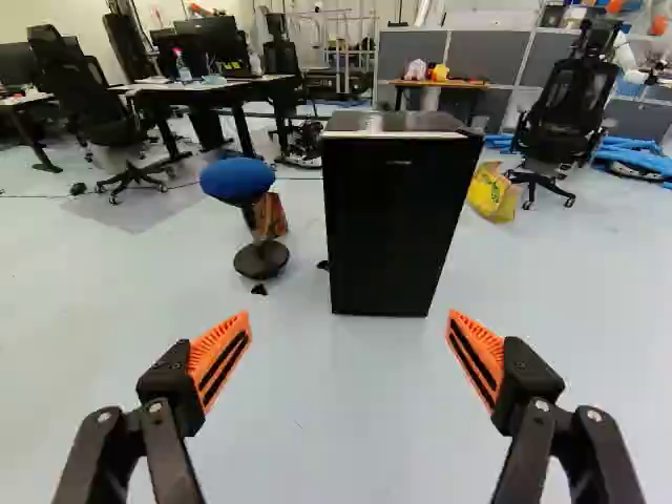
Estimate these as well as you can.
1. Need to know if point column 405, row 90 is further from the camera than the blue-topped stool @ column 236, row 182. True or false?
True
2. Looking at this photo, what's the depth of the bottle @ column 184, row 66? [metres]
1.748 metres
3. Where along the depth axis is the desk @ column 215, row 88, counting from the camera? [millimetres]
1587 millimetres
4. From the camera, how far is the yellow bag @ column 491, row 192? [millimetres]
1812 millimetres
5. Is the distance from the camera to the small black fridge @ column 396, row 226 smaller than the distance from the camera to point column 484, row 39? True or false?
True
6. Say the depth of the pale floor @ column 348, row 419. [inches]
33.5 inches
